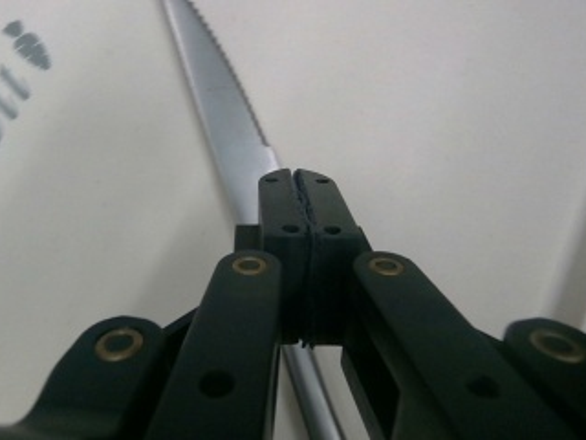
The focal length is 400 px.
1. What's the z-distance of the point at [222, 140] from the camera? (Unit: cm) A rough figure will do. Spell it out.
fourteen centimetres
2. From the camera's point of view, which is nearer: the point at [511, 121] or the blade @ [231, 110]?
the blade @ [231, 110]
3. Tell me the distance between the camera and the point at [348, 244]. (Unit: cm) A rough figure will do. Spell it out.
eight centimetres
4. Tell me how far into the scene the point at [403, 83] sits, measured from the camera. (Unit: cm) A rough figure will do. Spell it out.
sixteen centimetres
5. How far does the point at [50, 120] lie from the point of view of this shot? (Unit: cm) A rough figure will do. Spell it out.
thirteen centimetres
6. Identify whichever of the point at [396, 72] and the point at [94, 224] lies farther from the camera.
the point at [396, 72]
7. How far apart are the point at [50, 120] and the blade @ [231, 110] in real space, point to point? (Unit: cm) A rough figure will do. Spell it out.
six centimetres
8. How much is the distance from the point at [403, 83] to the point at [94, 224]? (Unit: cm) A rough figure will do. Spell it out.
thirteen centimetres
